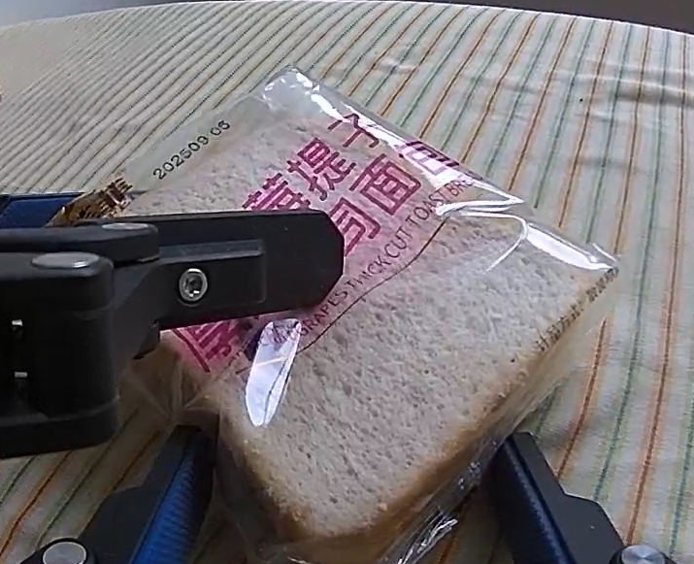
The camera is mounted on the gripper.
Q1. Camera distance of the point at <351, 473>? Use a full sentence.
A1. Measured from the camera, the point at <351, 473> is 9.5 cm away.

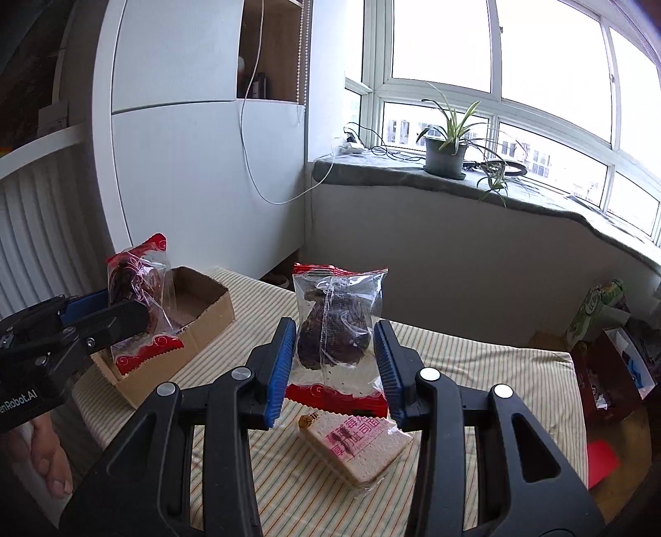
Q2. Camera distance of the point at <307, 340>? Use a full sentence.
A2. Measured from the camera, the point at <307, 340> is 10.8 cm away.

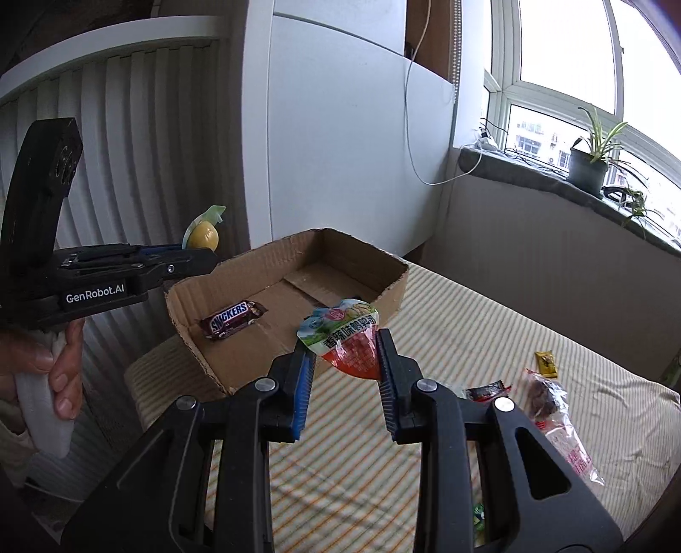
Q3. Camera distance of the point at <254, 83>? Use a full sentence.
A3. Measured from the camera, the point at <254, 83> is 23.0 cm away.

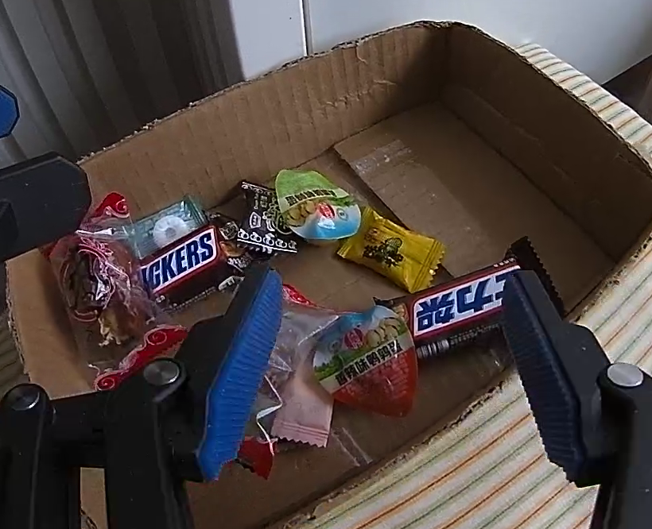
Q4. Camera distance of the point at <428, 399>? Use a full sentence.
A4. Measured from the camera, the point at <428, 399> is 19.8 cm away.

